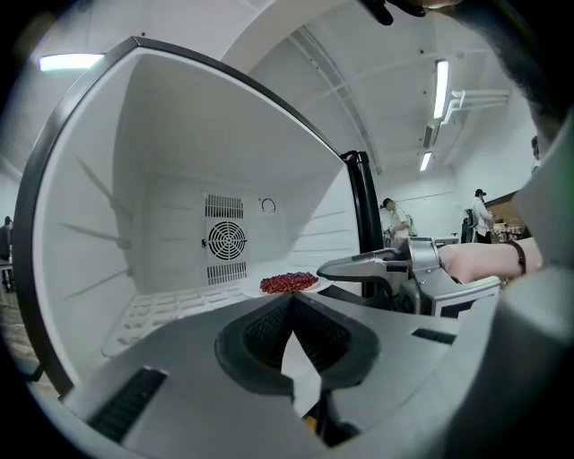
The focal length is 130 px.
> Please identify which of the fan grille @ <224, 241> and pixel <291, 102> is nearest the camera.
The fan grille @ <224, 241>.
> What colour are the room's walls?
White
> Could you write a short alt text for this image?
Gripper's view into an open fridge-like compartment holding a plate of red food
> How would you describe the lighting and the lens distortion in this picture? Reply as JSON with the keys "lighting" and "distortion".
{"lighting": "bright indoor light from ceiling tube lights", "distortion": "strong wide-angle curvature with dark corners"}
